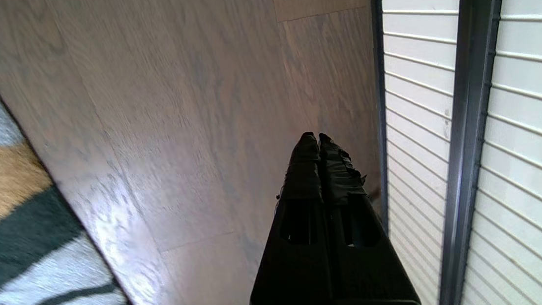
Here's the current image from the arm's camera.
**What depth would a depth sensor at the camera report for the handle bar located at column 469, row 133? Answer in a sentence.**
Measured from the camera, the handle bar located at column 469, row 133 is 23cm away.

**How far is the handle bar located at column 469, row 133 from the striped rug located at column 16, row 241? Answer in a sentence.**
Between the handle bar located at column 469, row 133 and the striped rug located at column 16, row 241, the distance is 59cm.

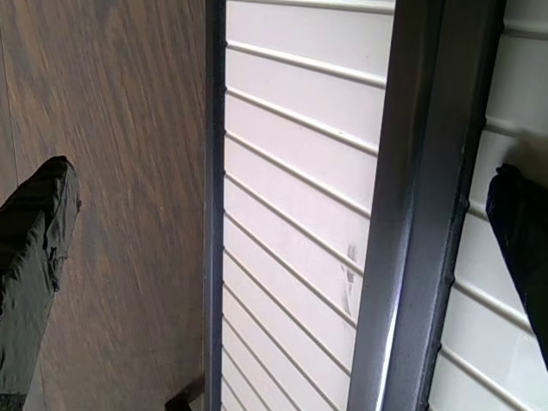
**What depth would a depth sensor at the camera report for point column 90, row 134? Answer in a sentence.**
Measured from the camera, point column 90, row 134 is 36cm away.

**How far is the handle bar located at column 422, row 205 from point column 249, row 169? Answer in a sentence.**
Between the handle bar located at column 422, row 205 and point column 249, row 169, the distance is 12cm.

